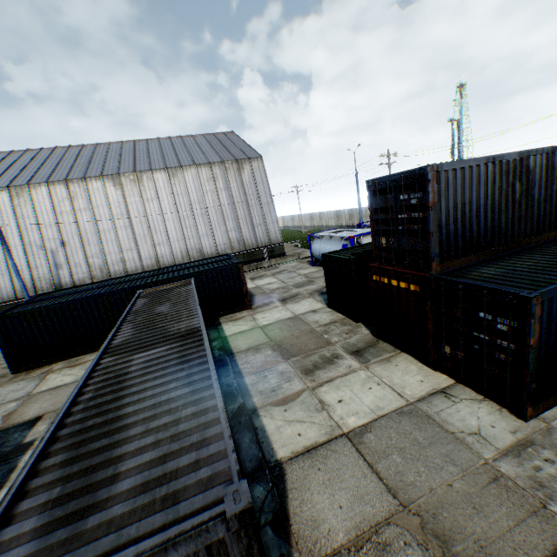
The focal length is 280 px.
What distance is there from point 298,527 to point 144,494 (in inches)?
138

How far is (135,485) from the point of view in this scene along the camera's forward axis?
10.1 feet

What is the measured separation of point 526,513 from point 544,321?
3.62 meters

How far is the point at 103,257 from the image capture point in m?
25.8

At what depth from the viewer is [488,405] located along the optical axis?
6930 mm

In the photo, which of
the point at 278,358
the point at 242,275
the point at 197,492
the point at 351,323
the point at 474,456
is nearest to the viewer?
the point at 197,492

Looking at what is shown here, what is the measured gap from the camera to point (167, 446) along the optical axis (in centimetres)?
356

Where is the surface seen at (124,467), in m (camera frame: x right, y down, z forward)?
(-1.85, 2.27, 3.34)

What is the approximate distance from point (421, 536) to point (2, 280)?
32.3m

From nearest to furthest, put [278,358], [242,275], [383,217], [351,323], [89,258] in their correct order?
[383,217], [278,358], [351,323], [242,275], [89,258]

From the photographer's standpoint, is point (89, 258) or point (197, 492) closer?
point (197, 492)

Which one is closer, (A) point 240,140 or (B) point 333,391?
(B) point 333,391

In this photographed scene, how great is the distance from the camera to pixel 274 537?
494cm

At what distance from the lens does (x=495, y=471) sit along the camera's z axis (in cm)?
538

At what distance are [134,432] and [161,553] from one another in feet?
6.13

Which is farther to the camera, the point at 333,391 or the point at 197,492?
the point at 333,391

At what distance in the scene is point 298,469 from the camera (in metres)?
6.13

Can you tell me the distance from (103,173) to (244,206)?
13688 mm

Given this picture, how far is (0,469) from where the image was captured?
7.69 metres

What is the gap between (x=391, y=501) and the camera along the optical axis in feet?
17.0

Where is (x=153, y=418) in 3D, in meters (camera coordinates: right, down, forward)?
(-1.87, 2.09, 4.17)

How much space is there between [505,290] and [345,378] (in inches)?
195

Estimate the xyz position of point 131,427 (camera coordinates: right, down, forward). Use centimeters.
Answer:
(-213, 217, 404)
